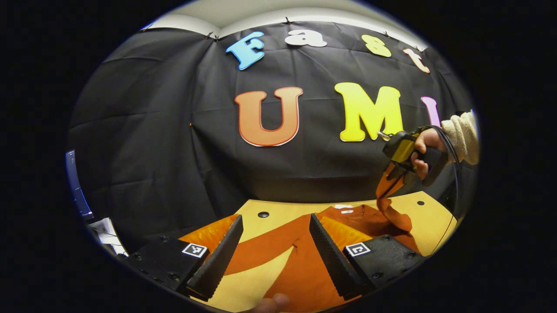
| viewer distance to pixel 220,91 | 0.586 m. |
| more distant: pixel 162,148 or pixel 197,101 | Pixel 197,101. |
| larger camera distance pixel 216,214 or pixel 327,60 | Pixel 216,214. |
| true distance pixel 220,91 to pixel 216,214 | 0.789 m. |
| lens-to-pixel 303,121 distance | 0.548 m. |
